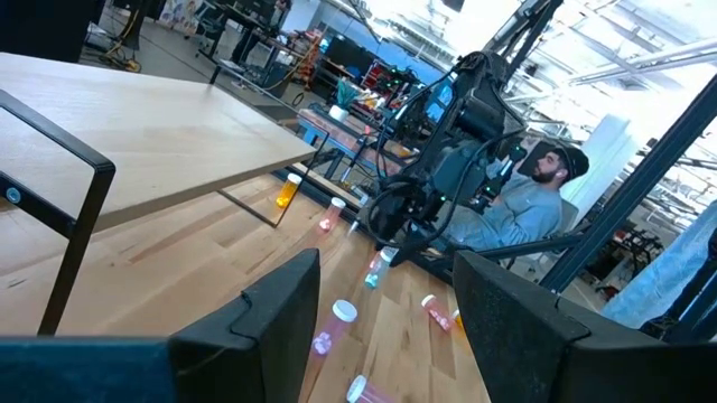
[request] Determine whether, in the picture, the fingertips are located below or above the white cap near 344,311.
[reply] Above.
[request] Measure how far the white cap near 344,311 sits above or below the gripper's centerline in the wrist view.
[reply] Down 17.8 centimeters.
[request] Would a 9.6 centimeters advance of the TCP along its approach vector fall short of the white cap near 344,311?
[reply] Yes.
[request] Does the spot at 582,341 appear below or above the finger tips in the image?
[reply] Below.
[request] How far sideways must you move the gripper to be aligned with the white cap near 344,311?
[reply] Left 2.8 centimeters.
